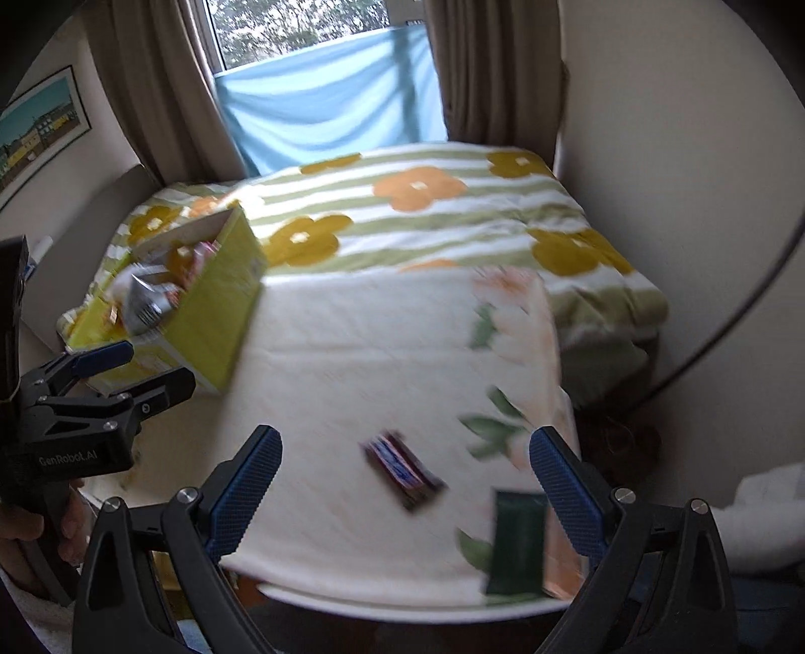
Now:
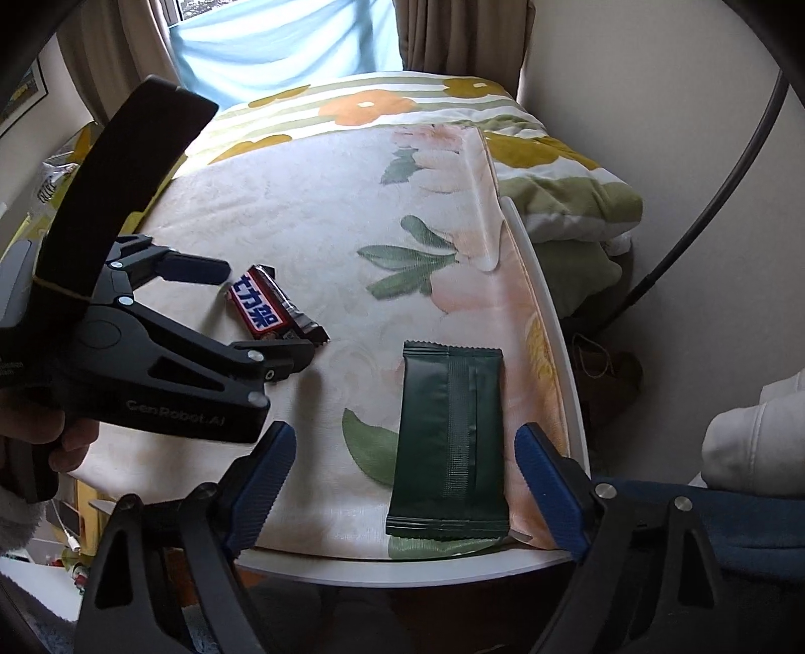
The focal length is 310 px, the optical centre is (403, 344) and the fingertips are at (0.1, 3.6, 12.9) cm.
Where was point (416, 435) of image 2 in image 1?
[503, 545]
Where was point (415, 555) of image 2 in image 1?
[498, 604]
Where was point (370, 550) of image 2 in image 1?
[474, 603]
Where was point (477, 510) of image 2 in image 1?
[531, 580]
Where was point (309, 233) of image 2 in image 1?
[420, 397]
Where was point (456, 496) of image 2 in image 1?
[521, 574]
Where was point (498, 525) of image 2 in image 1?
[541, 587]
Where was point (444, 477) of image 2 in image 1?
[516, 565]
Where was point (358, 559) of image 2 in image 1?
[467, 608]
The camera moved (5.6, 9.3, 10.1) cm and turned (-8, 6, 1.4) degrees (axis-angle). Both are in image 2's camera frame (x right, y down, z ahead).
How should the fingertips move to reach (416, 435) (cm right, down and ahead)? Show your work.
Match in image 1: (503, 545)
Lens distortion: too large to triangulate
Estimated depth: about 13.9 cm
Right of the camera = (x - centre x) * depth / focal length = (416 - 403) * 13.9 / 310 = 0.6 cm
Down from the camera = (y - centre y) * depth / focal length = (435 - 344) * 13.9 / 310 = 4.1 cm
Offset = (right, down, depth) - fingertips = (0.6, 4.1, 13.9) - (0.1, 3.6, 12.9) = (0.5, 0.5, 1.0) cm
Between the fingers? maybe
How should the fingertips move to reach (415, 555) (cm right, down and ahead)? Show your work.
Match in image 1: (498, 604)
Lens distortion: too large to triangulate
Estimated depth: about 11.2 cm
Right of the camera: about 0.5 cm
Down from the camera: about 9.2 cm
Offset = (right, down, depth) - fingertips = (0.5, 9.2, 11.2) - (0.1, 3.6, 12.9) = (0.4, 5.6, -1.7) cm
Between the fingers? no
